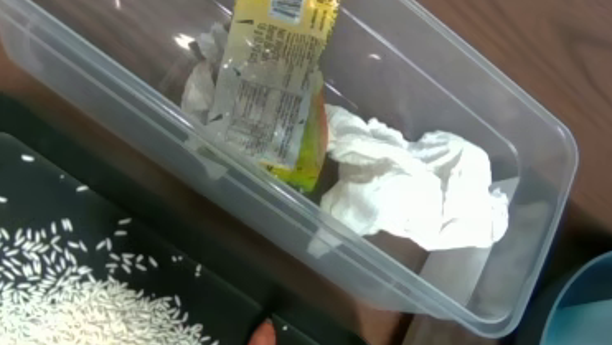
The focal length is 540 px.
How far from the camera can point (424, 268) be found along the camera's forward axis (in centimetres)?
35.6

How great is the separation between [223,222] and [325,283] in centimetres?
7.6

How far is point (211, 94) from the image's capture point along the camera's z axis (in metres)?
0.284

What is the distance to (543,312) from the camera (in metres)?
0.360

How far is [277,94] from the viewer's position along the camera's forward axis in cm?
27.7

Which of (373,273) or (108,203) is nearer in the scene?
(373,273)

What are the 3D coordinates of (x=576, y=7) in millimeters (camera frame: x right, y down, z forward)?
(233, -143, 500)

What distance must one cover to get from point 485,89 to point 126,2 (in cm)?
22.2

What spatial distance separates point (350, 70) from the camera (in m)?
0.349

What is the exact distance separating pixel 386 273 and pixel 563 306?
0.197 metres

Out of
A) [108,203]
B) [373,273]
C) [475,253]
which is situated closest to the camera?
[373,273]

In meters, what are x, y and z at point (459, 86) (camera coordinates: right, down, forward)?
(0.087, -0.049, 0.325)

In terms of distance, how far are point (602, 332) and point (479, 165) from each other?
0.409 feet

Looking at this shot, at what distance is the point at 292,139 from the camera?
281 millimetres

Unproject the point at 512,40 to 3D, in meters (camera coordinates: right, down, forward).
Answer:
(0.165, -0.106, 0.459)

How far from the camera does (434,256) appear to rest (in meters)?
0.352

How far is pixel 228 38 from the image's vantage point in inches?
10.66

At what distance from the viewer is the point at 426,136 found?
1.129ft

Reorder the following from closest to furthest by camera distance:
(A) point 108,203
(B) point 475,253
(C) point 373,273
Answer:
(C) point 373,273 < (A) point 108,203 < (B) point 475,253

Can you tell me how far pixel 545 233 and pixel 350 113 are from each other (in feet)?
0.425

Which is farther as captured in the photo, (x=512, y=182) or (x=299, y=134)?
(x=512, y=182)

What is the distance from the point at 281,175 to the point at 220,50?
7.7cm

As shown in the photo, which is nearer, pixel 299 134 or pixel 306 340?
pixel 299 134
